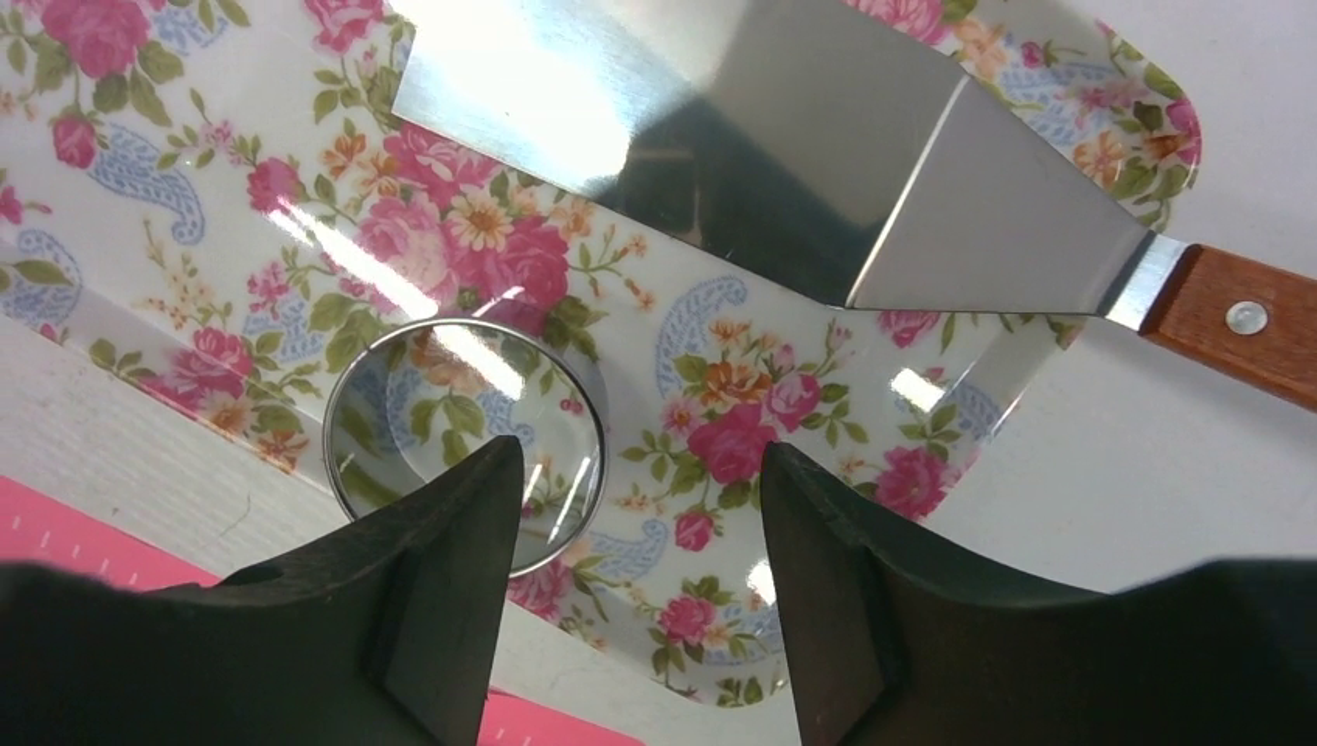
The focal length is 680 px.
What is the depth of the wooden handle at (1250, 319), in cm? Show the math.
Physical size ≈ 2.3 cm
Opposite edges: (1227, 373), (1273, 267)
Size in the image = sqrt((1273 - 1227)^2 + (373 - 267)^2) = 116 px
Distance from the camera = focal length * physical size / size in the image = 680 * 2.3 / 116 = 13.5 cm
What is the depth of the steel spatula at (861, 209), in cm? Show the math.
Physical size ≈ 7.0 cm
Opposite edges: (821, 302), (931, 52)
Size in the image = sqrt((931 - 821)^2 + (302 - 52)^2) = 273 px
Distance from the camera = focal length * physical size / size in the image = 680 * 7.0 / 273 = 17.4 cm
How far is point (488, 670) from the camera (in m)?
0.119
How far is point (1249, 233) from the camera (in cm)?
18.9
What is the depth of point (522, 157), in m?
0.179
